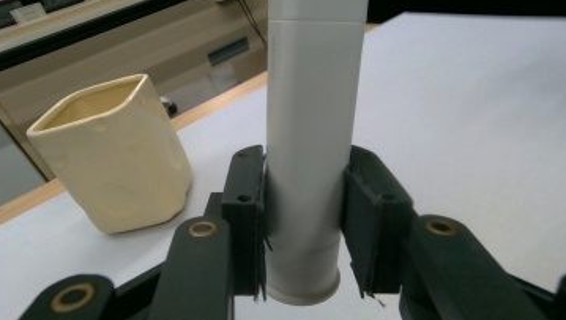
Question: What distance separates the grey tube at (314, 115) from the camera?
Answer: 84 mm

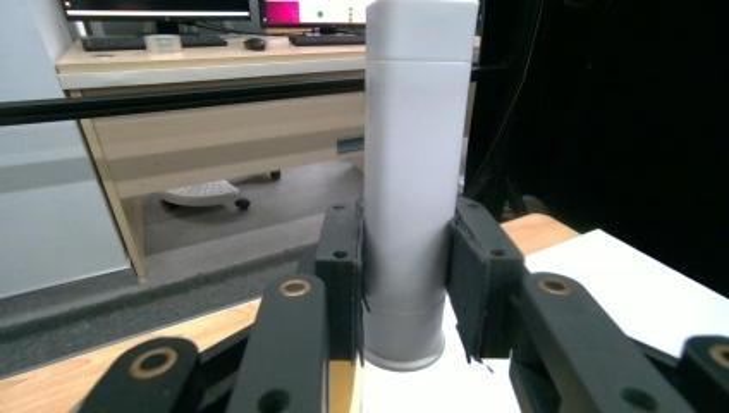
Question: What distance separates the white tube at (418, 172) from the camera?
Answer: 86 mm

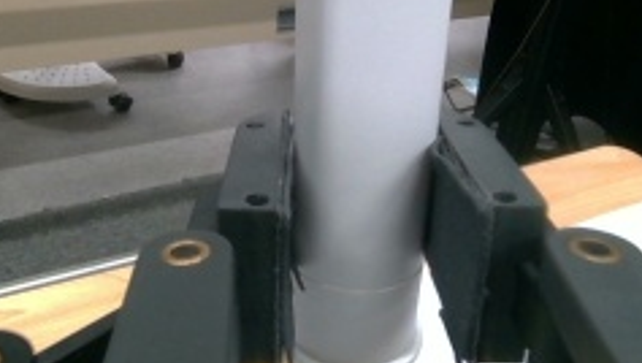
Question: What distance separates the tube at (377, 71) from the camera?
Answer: 84 mm

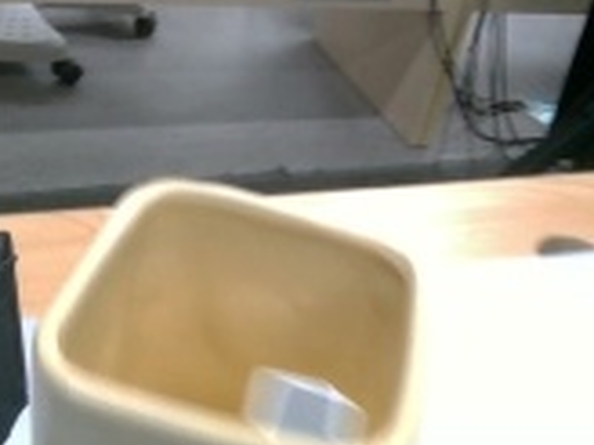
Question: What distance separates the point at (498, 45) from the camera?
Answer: 1672 mm

